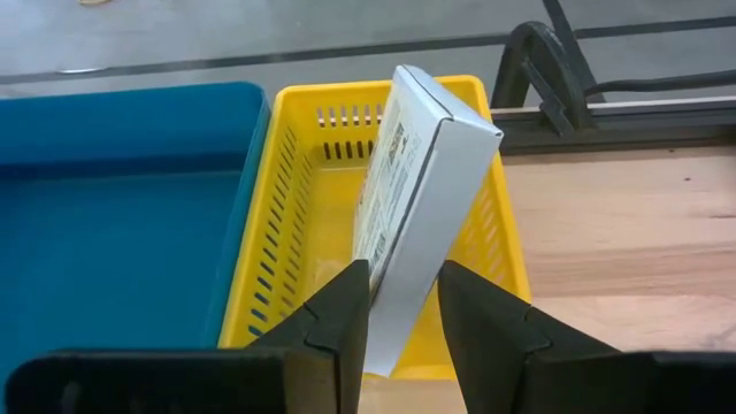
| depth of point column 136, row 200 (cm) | 25.1 |
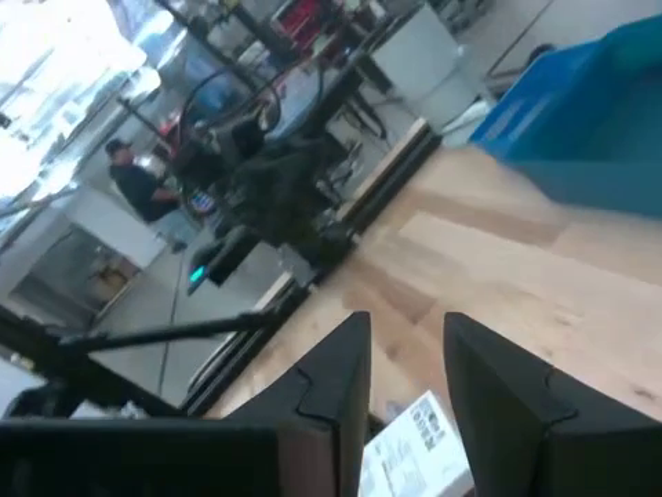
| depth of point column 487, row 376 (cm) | 7.6 |
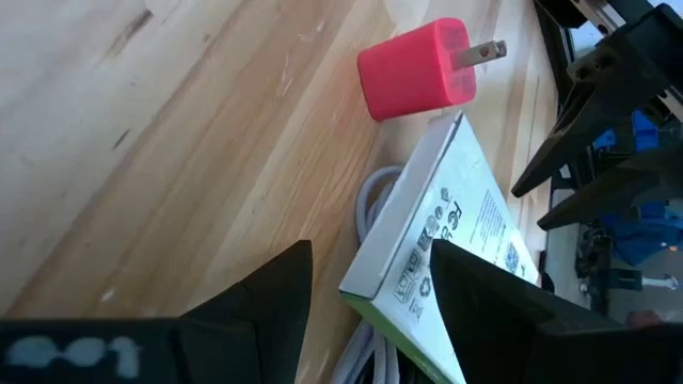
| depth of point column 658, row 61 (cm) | 14.7 |
